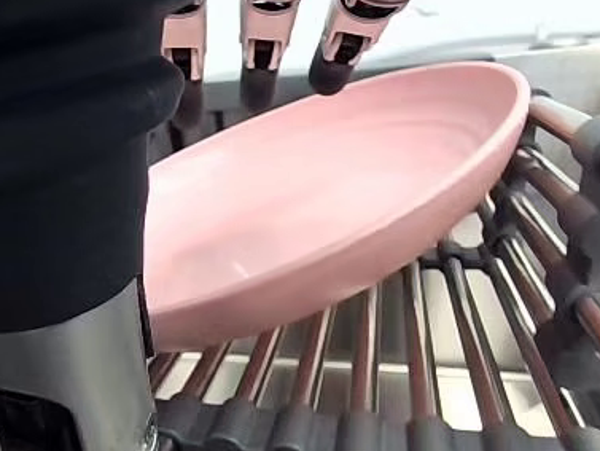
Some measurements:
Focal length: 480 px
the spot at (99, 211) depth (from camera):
2.1 inches
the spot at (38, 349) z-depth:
2.2 inches
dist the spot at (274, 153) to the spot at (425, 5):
8.8 inches
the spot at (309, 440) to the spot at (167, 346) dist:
2.0 inches
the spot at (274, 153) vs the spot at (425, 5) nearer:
the spot at (274, 153)
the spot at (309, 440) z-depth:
5.3 inches
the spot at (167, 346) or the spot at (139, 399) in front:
the spot at (139, 399)
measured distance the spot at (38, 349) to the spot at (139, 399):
0.8 inches
